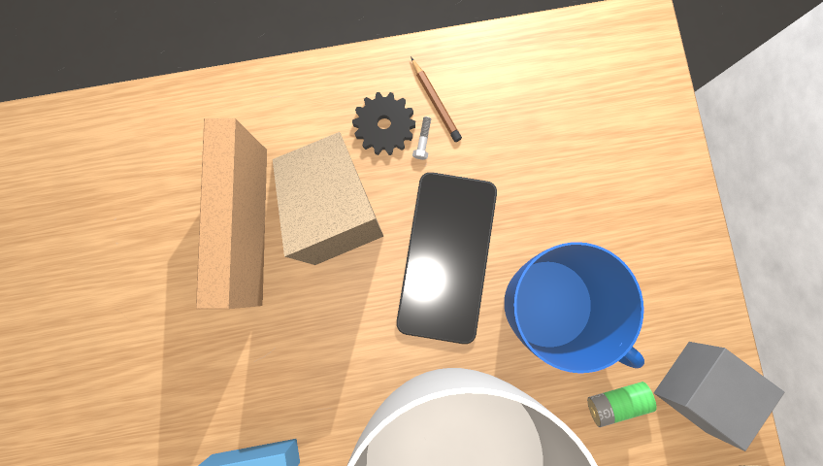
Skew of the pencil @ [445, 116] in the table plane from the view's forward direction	30°
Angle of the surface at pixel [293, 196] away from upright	42°
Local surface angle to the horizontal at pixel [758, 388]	0°
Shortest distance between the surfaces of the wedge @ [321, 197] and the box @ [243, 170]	5 mm
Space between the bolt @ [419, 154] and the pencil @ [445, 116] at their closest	9 mm
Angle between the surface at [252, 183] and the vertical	0°
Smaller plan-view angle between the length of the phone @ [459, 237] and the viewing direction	8°
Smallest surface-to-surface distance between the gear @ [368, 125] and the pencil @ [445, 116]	20 mm
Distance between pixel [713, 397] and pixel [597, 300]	114 mm
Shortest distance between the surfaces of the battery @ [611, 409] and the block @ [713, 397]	9 mm
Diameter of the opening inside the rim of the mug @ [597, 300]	92 mm
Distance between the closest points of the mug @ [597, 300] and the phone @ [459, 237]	20 mm
